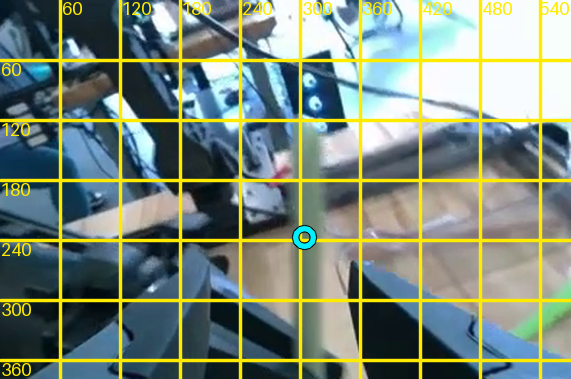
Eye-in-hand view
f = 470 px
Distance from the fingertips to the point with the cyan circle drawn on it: 3.4 cm.
